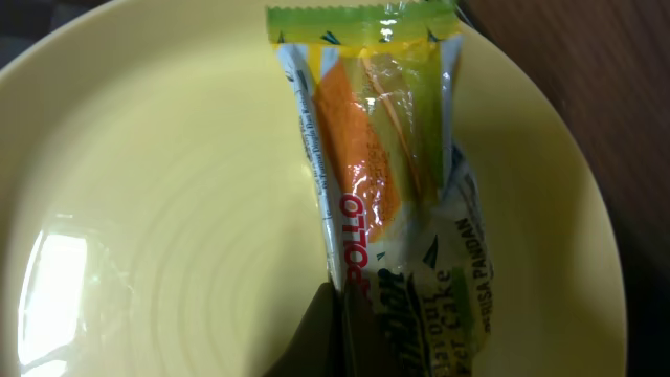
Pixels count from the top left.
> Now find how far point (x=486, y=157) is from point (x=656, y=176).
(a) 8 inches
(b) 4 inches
(b)
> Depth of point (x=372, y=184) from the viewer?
4 inches
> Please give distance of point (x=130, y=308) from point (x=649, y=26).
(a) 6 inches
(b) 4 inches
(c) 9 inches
(c)
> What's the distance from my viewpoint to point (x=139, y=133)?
4 inches
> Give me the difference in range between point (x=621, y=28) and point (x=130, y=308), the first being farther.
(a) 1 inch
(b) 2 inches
(b)
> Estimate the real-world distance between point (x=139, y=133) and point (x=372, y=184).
3 inches
